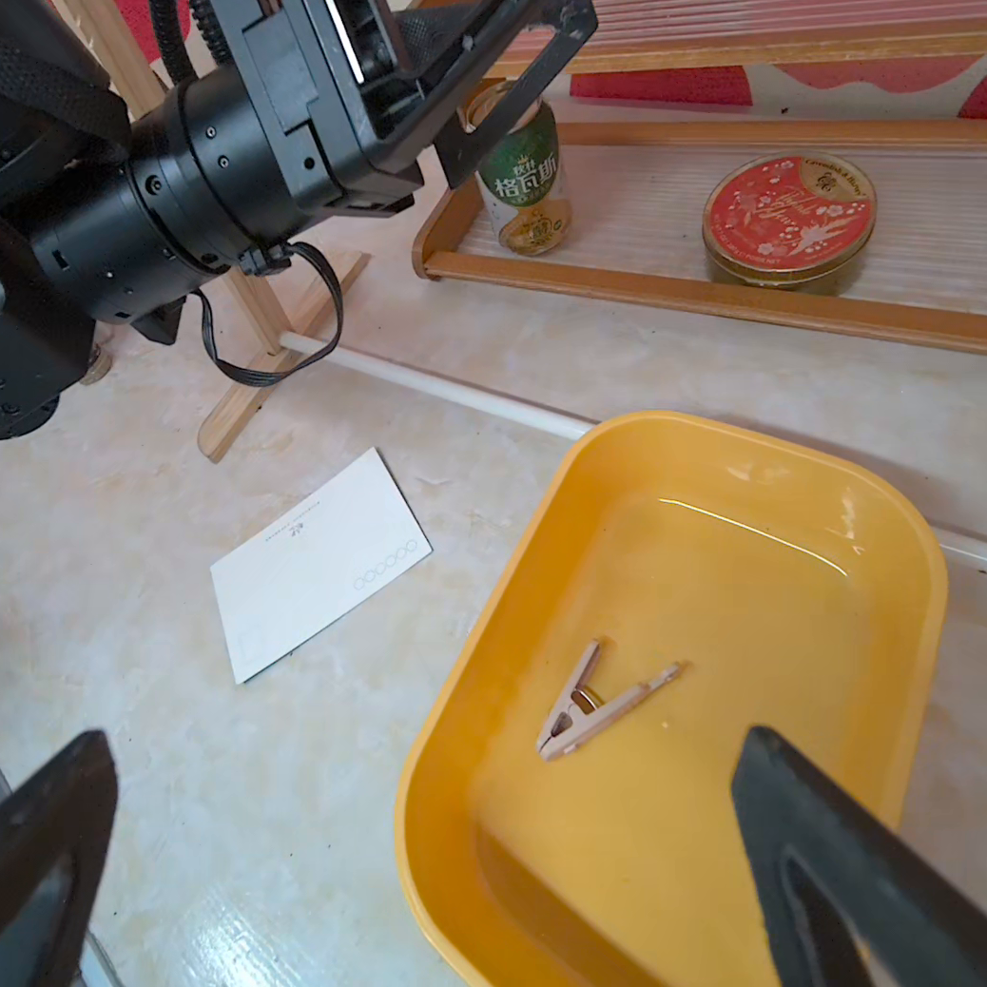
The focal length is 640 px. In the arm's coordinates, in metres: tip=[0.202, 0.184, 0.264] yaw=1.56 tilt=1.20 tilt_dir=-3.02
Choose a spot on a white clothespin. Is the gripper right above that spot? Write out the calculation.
White clothespin: pixel (581, 715)
Going straight down, the gripper lands at: (606, 923)
Error right in the picture: about 0.004 m
Error up in the picture: about 0.075 m
Picture right, in the arm's axes = (cos(yaw), sin(yaw)) = (cos(1.56), sin(1.56)) = (0.011, 1.000)
Picture up, in the arm's axes = (-sin(yaw), cos(yaw)) = (-1.000, 0.011)
Move = error right * picture right + error up * picture up = 0.004 * (0.011, 1.000) + 0.075 * (-1.000, 0.011) = (-0.075, 0.005) m
New position = tip + move = (0.202, 0.184) + (-0.075, 0.005) = (0.127, 0.189) m
Distance to move = sqrt((-0.075)^2 + 0.005^2) = 0.075 m
Lined up (within 0.02 m)? 0.075 >= 0.02, so no
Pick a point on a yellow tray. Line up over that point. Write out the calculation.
Yellow tray: pixel (714, 549)
Going straight down, the gripper lands at: (606, 923)
Error right in the picture: about 0.086 m
Error up in the picture: about 0.149 m
Picture right, in the arm's axes = (cos(yaw), sin(yaw)) = (cos(1.56), sin(1.56)) = (0.011, 1.000)
Picture up, in the arm's axes = (-sin(yaw), cos(yaw)) = (-1.000, 0.011)
Move = error right * picture right + error up * picture up = 0.086 * (0.011, 1.000) + 0.149 * (-1.000, 0.011) = (-0.148, 0.088) m
New position = tip + move = (0.202, 0.184) + (-0.148, 0.088) = (0.054, 0.272) m
Distance to move = sqrt((-0.148)^2 + 0.088^2) = 0.172 m
Lined up already (within 0.02 m)? 0.172 >= 0.02, so no
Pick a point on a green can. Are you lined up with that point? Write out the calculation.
Green can: pixel (518, 176)
Going straight down, the gripper lands at: (606, 923)
Error right in the picture: about 0.021 m (measured parallel to the ground, though from here the point appears left of the landing spot)
Error up in the picture: about 0.395 m
Picture right, in the arm's axes = (cos(yaw), sin(yaw)) = (cos(1.56), sin(1.56)) = (0.011, 1.000)
Picture up, in the arm's axes = (-sin(yaw), cos(yaw)) = (-1.000, 0.011)
Move = error right * picture right + error up * picture up = 0.021 * (0.011, 1.000) + 0.395 * (-1.000, 0.011) = (-0.395, 0.025) m
New position = tip + move = (0.202, 0.184) + (-0.395, 0.025) = (-0.193, 0.209) m
Distance to move = sqrt((-0.395)^2 + 0.025^2) = 0.396 m
Lined up (within 0.02 m)? 0.396 >= 0.02, so no
